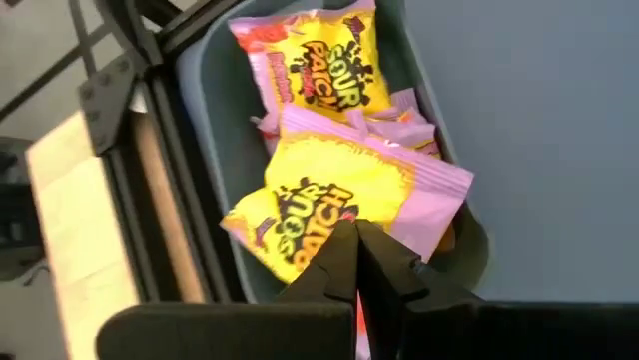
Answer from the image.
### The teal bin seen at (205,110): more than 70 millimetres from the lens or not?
yes

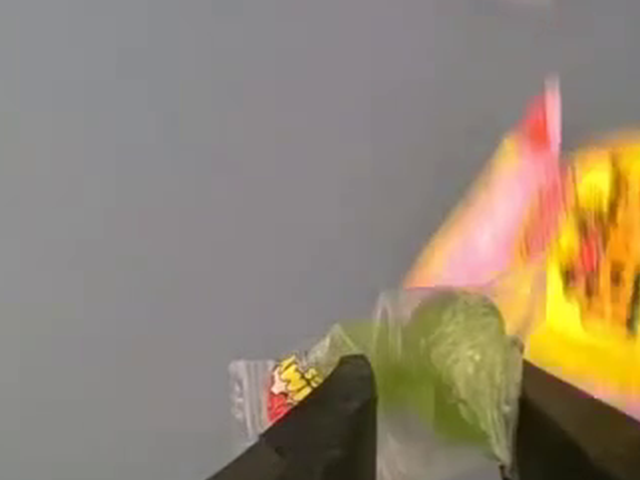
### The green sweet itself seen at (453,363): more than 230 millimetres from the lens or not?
no

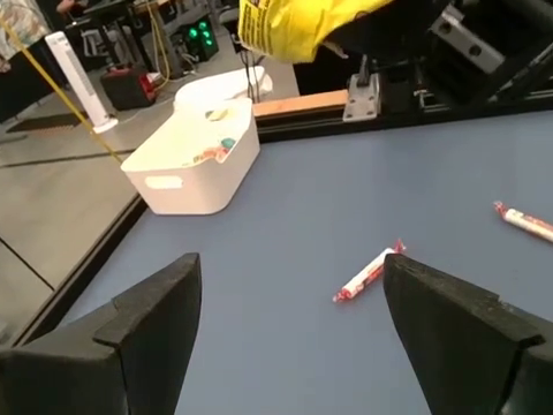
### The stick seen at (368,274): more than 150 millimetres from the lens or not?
yes

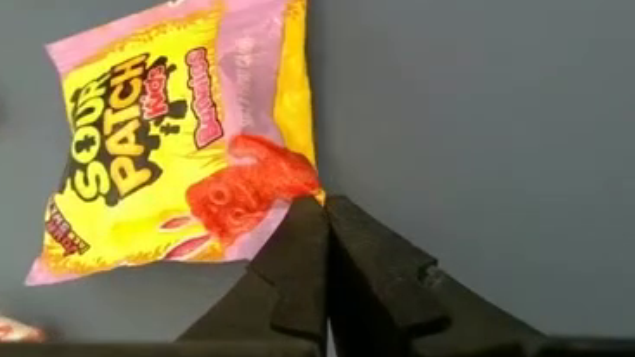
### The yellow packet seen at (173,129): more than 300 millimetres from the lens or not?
no

